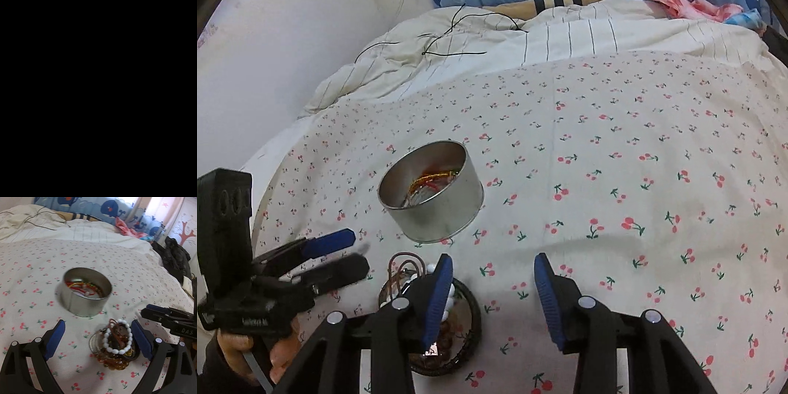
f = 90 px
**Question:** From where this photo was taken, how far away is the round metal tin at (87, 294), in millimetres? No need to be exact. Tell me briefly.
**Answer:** It's 206 mm away.

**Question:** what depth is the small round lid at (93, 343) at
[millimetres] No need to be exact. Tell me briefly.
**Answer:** The depth is 143 mm.

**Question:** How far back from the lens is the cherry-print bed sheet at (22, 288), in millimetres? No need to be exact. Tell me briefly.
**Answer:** Depth: 151 mm.

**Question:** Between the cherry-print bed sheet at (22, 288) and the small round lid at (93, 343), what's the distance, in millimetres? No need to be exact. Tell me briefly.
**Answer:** I'd say 182 mm.

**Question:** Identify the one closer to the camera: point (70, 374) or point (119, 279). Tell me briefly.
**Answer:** Going with point (70, 374).

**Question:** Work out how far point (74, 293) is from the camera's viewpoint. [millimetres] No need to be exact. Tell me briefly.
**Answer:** Its depth is about 141 mm.

